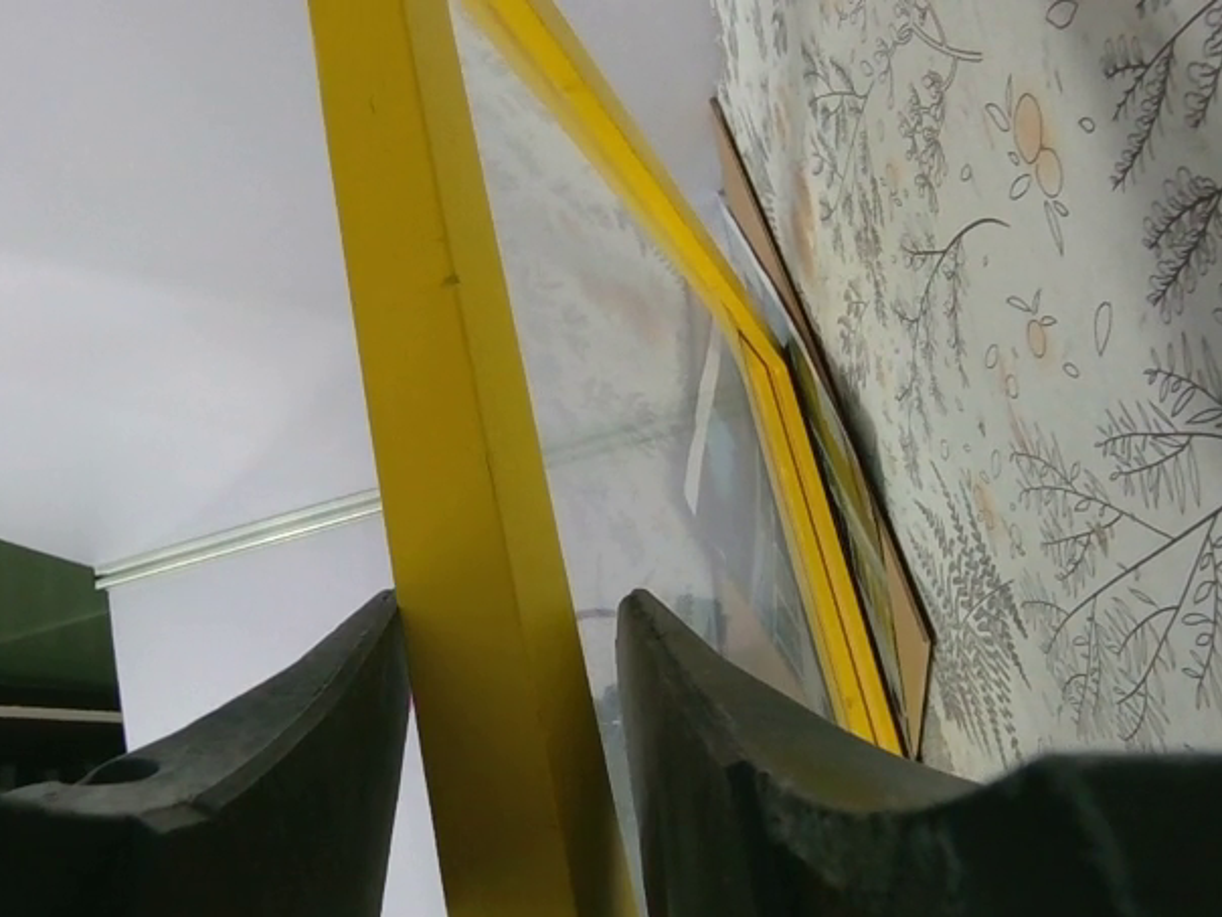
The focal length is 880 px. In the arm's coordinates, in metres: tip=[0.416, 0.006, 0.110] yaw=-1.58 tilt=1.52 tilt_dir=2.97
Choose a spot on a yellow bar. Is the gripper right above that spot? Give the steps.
Yellow bar: at (525, 818)
Where the gripper would land: (1208, 441)
Offset right in the picture ≈ -0.001 m
Offset up in the picture ≈ 0.041 m (measured parallel to the ground, though from here the point appears below the landing spot)
Picture right, in the arm's axes = (cos(yaw), sin(yaw)) = (cos(-1.58), sin(-1.58)) = (-0.009, -1.000)
Picture up, in the arm's axes = (-sin(yaw), cos(yaw)) = (1.000, -0.009)
Move = offset right × picture right + offset up × picture up = -0.001 × (-0.009, -1.000) + 0.041 × (1.000, -0.009) = (0.041, 0.001) m
Goal = tip + move = (0.416, 0.006) + (0.041, 0.001) = (0.457, 0.007) m
Length of the move = √(0.041² + 0.001²) = 0.041 m
Lined up (within 0.02 m)? 0.041 ≥ 0.02, so no
